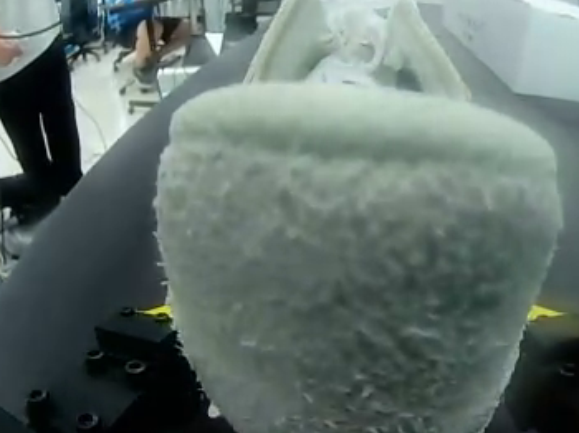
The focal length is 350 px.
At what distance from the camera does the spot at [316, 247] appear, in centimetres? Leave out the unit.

4.4

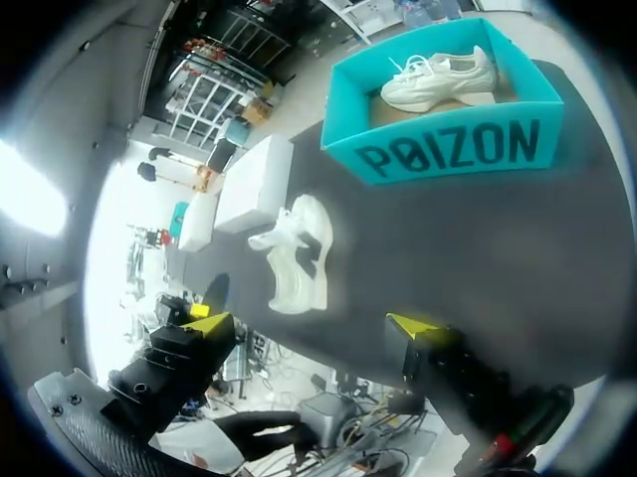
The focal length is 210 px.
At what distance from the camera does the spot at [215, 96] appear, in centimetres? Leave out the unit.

304.6

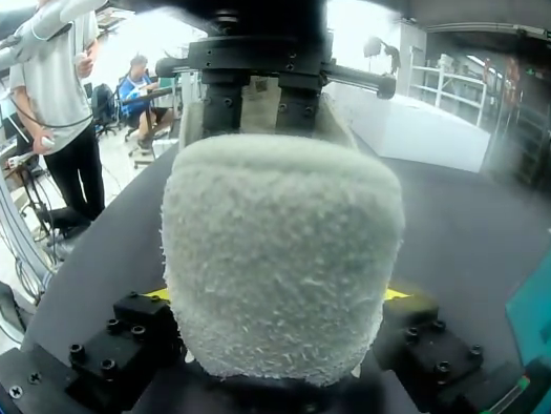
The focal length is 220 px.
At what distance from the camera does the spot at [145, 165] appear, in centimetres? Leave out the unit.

203.8

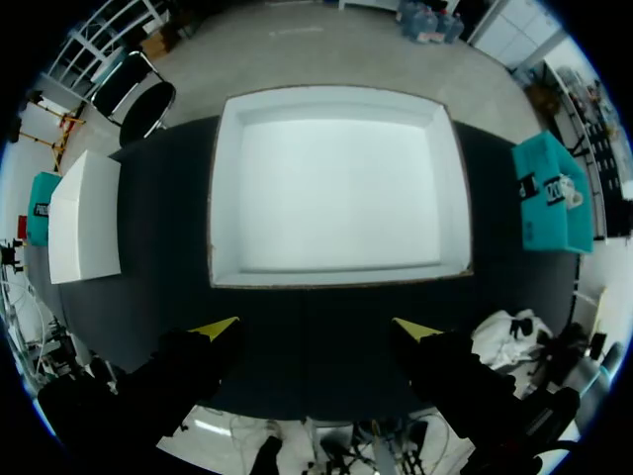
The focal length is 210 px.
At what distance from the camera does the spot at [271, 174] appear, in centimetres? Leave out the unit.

34.7

